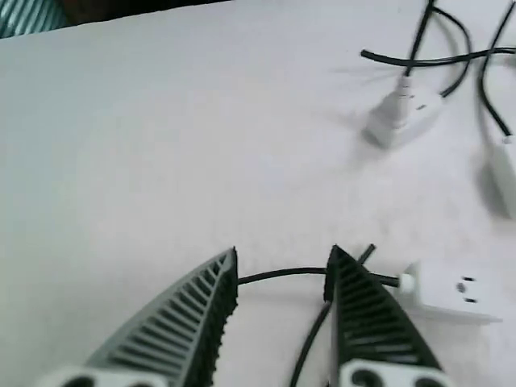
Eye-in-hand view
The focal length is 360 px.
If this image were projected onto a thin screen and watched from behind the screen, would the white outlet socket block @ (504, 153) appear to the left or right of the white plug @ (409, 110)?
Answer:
left
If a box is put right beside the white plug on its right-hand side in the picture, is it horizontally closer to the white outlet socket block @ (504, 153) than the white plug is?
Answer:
yes
